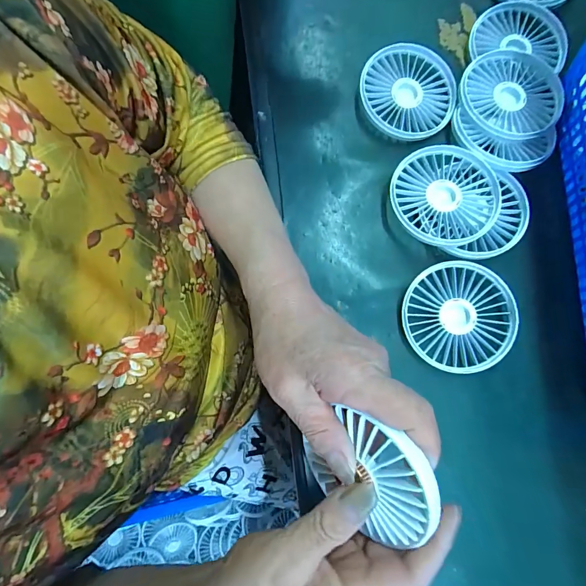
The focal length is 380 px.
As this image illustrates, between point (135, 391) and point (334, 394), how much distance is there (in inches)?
4.77

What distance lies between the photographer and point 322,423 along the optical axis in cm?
20.3

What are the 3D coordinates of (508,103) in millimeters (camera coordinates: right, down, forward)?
(193, -169, 338)

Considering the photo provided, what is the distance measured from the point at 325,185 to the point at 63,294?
0.236 m

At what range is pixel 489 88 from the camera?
34.1cm

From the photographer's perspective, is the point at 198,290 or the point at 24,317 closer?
the point at 24,317

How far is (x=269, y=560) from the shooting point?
196mm

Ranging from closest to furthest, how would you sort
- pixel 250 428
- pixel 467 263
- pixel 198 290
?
1. pixel 198 290
2. pixel 467 263
3. pixel 250 428

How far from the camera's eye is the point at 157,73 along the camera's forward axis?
23.9 centimetres

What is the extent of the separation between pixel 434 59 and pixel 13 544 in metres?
0.463

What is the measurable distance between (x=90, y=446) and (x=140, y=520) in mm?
461

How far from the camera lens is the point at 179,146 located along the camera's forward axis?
10.53 inches

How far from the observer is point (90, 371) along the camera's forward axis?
19.4 cm

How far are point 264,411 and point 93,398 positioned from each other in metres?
0.311

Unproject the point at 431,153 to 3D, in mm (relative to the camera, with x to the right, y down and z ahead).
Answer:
(121, -121, 329)

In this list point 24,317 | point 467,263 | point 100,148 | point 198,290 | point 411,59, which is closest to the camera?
point 24,317

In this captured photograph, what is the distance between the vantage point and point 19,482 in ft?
0.606

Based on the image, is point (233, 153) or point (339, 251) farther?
point (339, 251)

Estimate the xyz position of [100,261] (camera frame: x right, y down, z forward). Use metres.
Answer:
(-0.096, -0.016, 0.189)

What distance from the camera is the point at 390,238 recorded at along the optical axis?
1.104 ft

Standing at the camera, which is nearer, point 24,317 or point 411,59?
point 24,317

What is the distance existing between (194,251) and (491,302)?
0.238 m

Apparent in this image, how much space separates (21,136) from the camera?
0.487 feet
